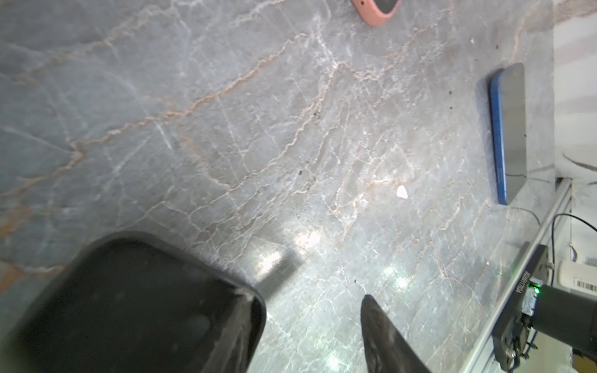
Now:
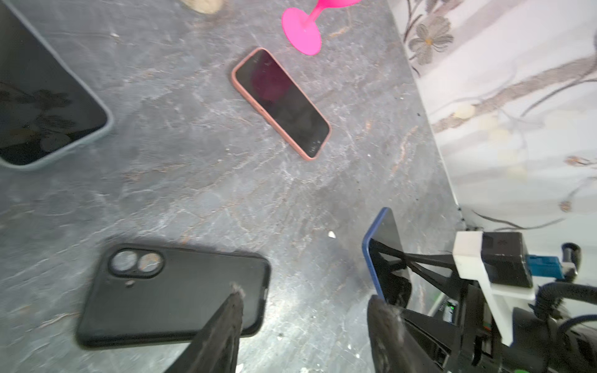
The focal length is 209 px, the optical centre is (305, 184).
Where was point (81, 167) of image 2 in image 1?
out of view
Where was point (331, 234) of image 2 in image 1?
[401, 192]
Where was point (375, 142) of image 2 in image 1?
[484, 16]
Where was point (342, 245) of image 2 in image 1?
[417, 212]
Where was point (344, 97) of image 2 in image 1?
out of view
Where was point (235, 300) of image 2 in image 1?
on the gripper
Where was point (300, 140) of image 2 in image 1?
out of view
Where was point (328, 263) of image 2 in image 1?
[393, 244]
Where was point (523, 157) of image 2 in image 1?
out of view
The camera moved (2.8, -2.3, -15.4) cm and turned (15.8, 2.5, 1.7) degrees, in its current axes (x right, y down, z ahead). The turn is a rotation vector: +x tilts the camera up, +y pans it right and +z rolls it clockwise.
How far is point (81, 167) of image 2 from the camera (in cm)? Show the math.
Match in image 1: out of view, so can't triangulate
Depth by eye ~ 17.5 cm
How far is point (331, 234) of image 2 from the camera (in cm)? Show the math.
Match in image 1: (401, 192)
Lens distortion: small
Without the rotation = (401, 192) rotated by (-15.8, -2.5, -1.7) degrees = (395, 248)
Disparity in x = 395 - 331 = 64 px
Pixels from centre = 395 - 305 = 90 px
Depth = (focal length * move right - pixels from centre * move ahead) / disparity = (209 * 2.8 - 90 * (-15.4)) / 64 = (585.2 - (-1386)) / 64 = 1971.2 / 64 = 30.8 cm
